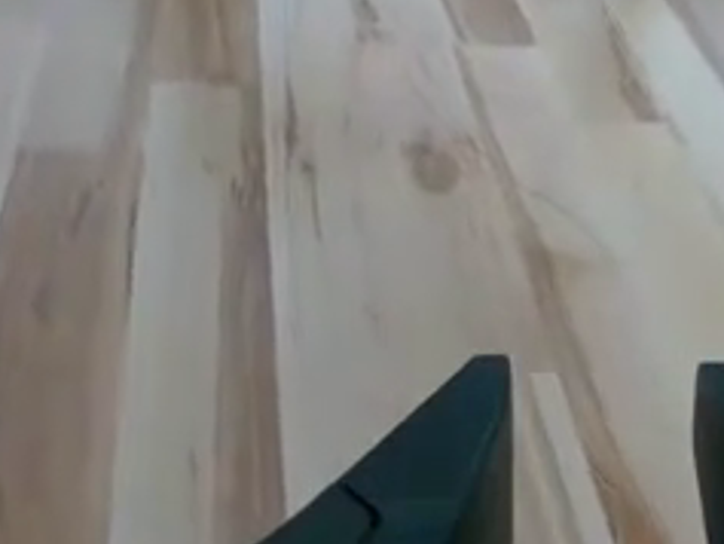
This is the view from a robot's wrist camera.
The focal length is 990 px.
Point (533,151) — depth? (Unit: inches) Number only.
14.8
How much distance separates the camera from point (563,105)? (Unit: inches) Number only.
15.7
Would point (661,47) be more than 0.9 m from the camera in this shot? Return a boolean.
False
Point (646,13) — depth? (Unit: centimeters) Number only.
46.7
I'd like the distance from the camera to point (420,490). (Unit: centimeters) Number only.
7.5
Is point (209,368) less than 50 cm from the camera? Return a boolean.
True
